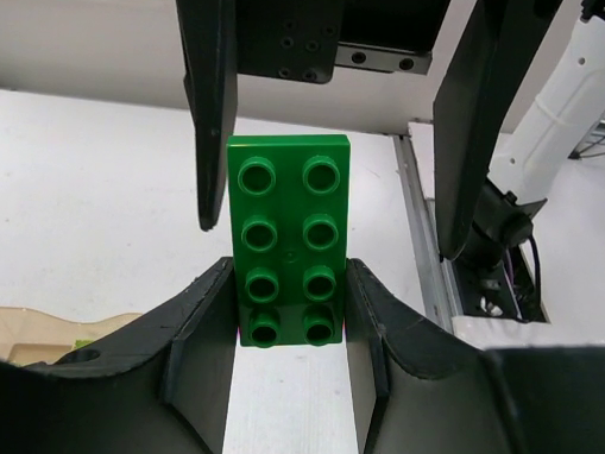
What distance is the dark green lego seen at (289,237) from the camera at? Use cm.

12.6 centimeters.

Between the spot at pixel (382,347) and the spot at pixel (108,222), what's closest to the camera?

The spot at pixel (382,347).

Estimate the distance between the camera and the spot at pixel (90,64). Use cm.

76.5 centimeters.

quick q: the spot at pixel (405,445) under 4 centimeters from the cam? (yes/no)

No.

